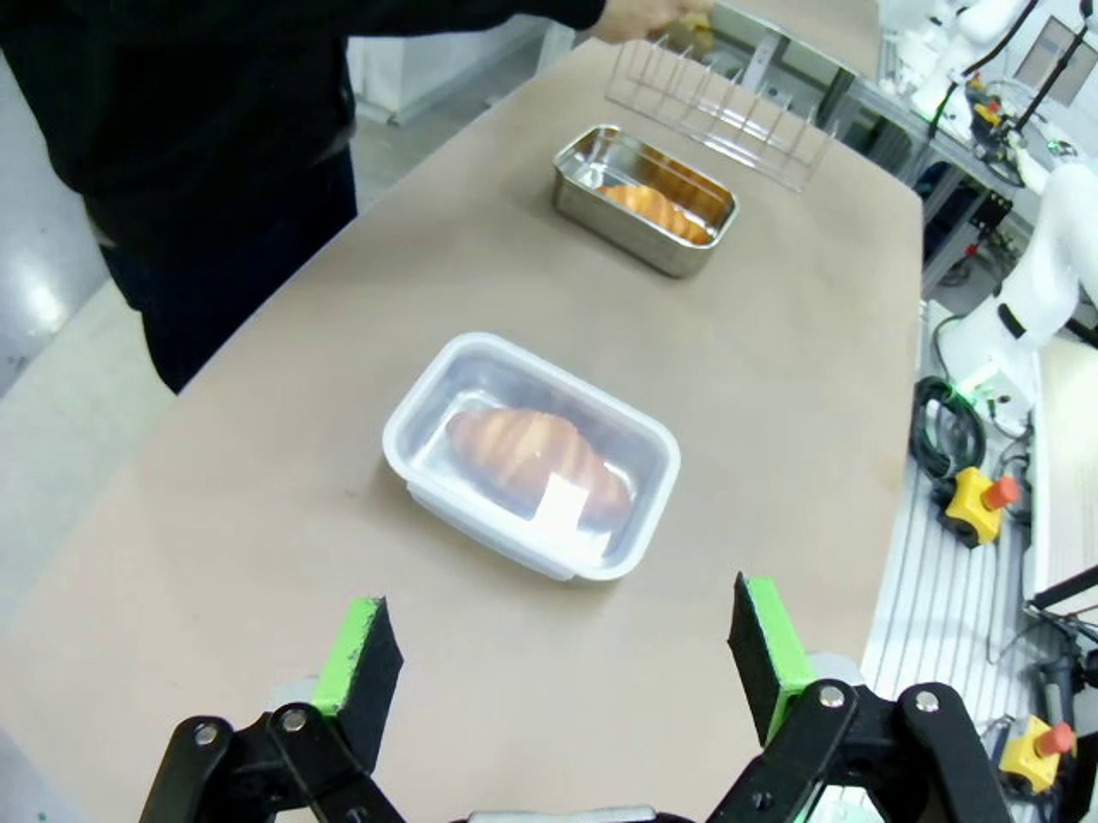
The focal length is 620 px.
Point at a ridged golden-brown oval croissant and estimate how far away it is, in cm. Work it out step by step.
Pixel: (517, 446)
Opposite edges: (456, 448), (613, 474)
Apparent size = sqrt((613 - 456)^2 + (474 - 448)^2) = 159 px
Real size ≈ 12.1 cm
Distance = focal length * real size / apparent size = 620 * 12.1 / 159 = 47.2 cm
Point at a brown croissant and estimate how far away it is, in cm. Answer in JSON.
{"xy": [645, 201], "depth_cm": 61.9}
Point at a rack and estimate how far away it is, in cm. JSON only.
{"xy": [661, 84], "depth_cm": 82.6}
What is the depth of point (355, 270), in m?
0.543
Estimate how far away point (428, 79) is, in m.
2.002
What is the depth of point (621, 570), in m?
0.410
